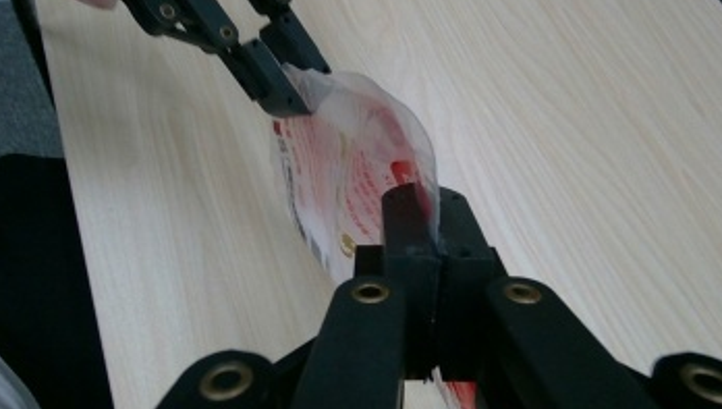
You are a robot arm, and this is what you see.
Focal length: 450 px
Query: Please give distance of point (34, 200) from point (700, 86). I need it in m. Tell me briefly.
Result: A straight line from point (34, 200) to point (700, 86) would be 0.571 meters long.
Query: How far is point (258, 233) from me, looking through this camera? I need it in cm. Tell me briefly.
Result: The depth of point (258, 233) is 29.6 centimeters.
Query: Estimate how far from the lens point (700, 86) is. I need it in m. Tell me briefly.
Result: The camera is separated from point (700, 86) by 0.384 meters.
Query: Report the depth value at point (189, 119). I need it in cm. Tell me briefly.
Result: Measured from the camera, point (189, 119) is 32.0 centimeters away.
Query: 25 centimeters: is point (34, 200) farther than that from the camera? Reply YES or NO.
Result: YES
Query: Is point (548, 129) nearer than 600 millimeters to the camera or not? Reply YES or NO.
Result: YES
